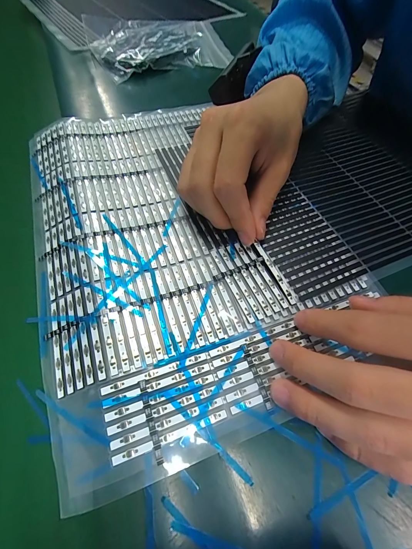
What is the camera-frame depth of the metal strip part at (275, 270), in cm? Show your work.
Opposite edges: (257, 242), (296, 303)
Real span parallel to the image plane ~ 5.2 cm
Apparent span = sqrt((296 - 257)**2 + (303 - 242)**2) = 72 px
Focal length ~ 260 px
Depth = focal length * real span / apparent span = 260 * 5.2 / 72 = 18.8 cm
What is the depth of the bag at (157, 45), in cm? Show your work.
Opposite edges: (89, 49), (232, 56)
Real span parallel to the image plane ~ 19.7 cm
Apparent span = sqrt((232 - 89)**2 + (56 - 49)**2) = 143 px
Depth = focal length * real span / apparent span = 260 * 19.7 / 143 = 35.8 cm
